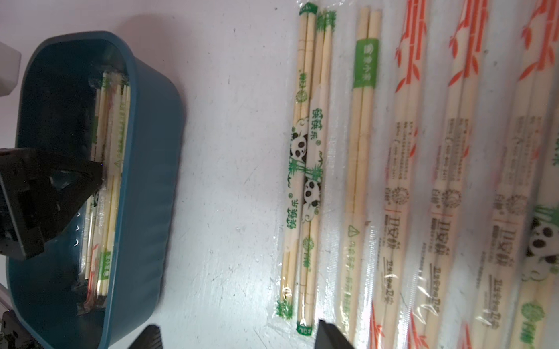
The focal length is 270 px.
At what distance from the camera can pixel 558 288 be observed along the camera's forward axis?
5.64 inches

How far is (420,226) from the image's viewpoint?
164 mm

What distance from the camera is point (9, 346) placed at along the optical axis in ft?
1.019

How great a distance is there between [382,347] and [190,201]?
0.550ft

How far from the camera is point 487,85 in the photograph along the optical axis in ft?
0.524

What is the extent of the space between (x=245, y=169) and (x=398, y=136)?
0.345 feet

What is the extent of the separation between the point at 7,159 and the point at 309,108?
8.04 inches

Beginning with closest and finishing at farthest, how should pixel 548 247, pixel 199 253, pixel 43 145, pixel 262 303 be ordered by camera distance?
1. pixel 548 247
2. pixel 262 303
3. pixel 199 253
4. pixel 43 145

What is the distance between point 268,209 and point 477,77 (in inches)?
5.45

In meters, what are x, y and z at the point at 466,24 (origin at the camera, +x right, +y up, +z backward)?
(0.097, 0.074, -0.160)

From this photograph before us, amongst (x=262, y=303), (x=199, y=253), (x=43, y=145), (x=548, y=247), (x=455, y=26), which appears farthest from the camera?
(x=43, y=145)

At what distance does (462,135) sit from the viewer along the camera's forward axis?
0.519 feet

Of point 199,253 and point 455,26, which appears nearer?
point 455,26

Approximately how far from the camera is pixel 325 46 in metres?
0.189

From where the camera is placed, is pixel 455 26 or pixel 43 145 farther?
pixel 43 145

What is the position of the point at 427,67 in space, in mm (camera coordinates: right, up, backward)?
(82, 56, -168)

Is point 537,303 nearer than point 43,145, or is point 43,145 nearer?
point 537,303

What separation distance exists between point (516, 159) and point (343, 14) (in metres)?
0.125

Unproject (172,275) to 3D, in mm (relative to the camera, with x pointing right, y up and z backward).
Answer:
(-98, -86, -230)

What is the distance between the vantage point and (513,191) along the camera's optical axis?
0.149m

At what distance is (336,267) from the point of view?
0.590 ft

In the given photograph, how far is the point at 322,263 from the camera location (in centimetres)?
18.3

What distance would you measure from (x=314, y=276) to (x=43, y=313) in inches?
10.24
